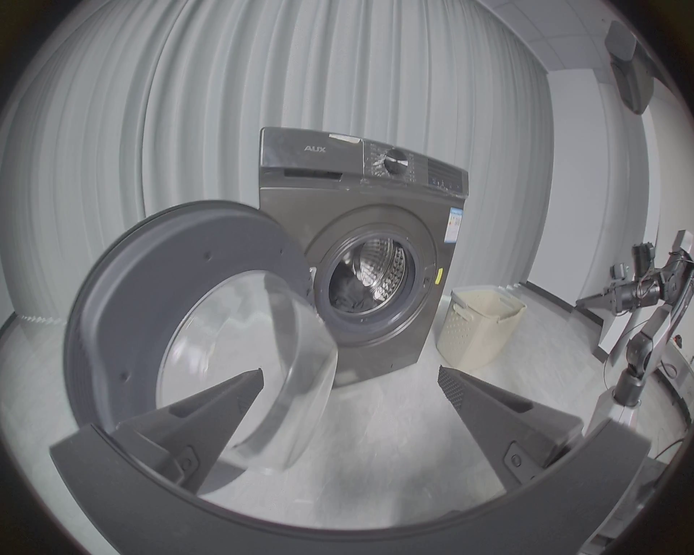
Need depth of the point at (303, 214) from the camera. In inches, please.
That's 15.2 inches.
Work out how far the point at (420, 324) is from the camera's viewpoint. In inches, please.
27.1 inches.
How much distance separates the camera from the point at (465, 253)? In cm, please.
That's 130.6 centimetres.
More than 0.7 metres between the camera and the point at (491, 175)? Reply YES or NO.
YES
